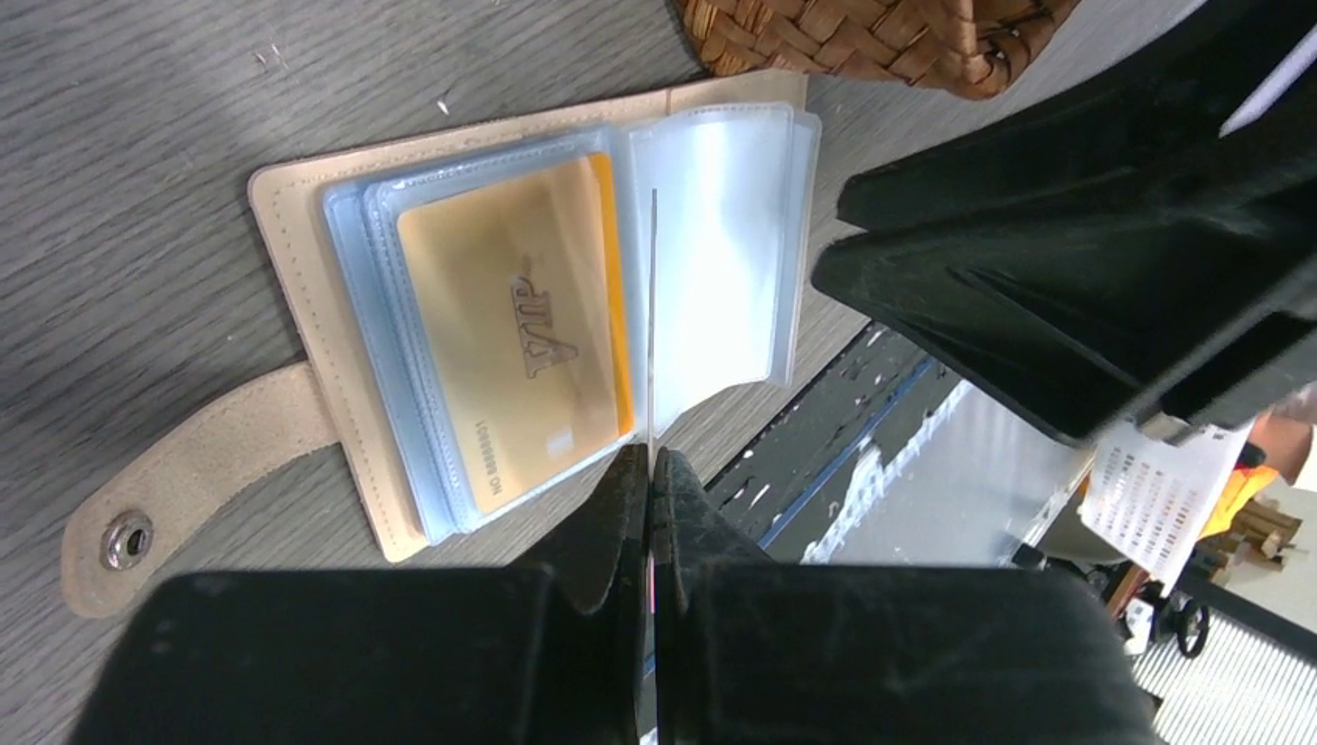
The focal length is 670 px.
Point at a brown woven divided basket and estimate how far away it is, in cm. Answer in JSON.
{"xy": [957, 45], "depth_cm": 12.3}
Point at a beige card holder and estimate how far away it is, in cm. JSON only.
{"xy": [303, 410], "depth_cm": 14.6}
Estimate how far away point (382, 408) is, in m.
0.155
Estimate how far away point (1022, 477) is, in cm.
60.9
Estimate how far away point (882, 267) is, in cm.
16.5
